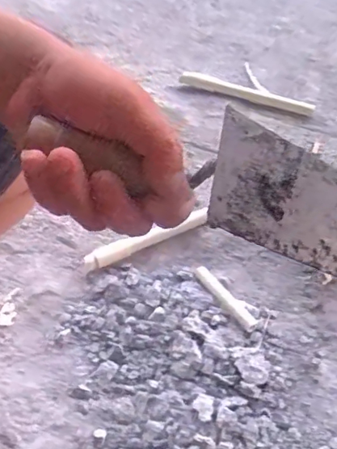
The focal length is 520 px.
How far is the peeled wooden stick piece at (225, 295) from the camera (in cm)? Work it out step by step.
Edge pixels: (195, 269), (254, 328)
Real span ≈ 10.8 cm
Span in the image = √((254 - 195)² + (328 - 269)²) = 83 px
Distance = focal length · real span / span in the image = 520 · 10.8 / 83 = 67.7 cm
